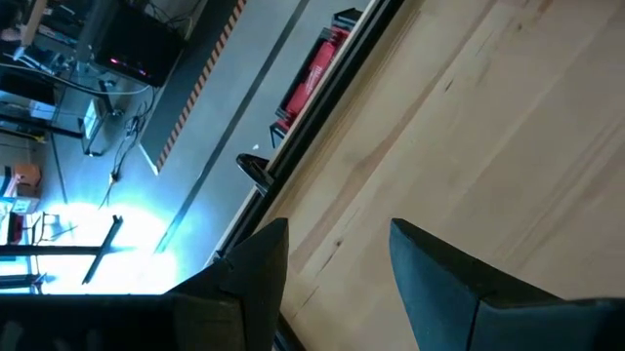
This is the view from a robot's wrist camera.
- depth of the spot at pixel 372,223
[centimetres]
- Approx. 33.3 cm.
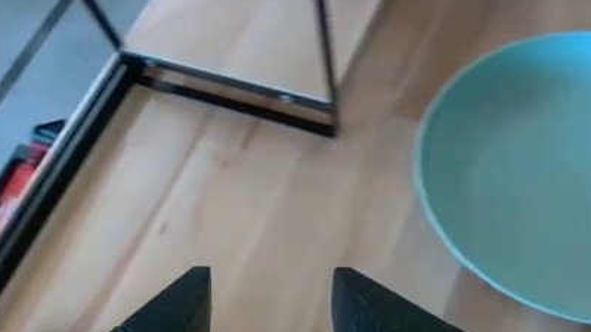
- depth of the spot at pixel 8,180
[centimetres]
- Approx. 101.1 cm.
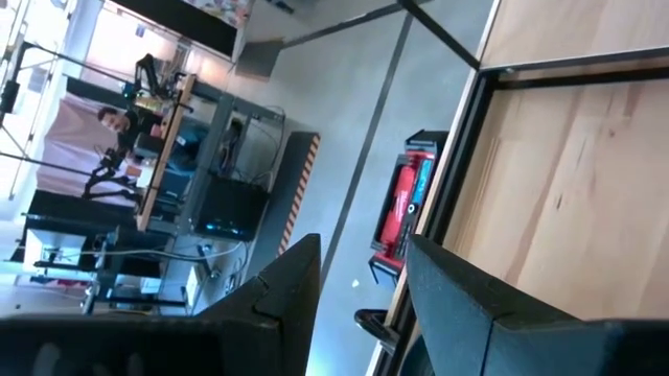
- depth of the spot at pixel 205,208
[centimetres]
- Approx. 289.1 cm.
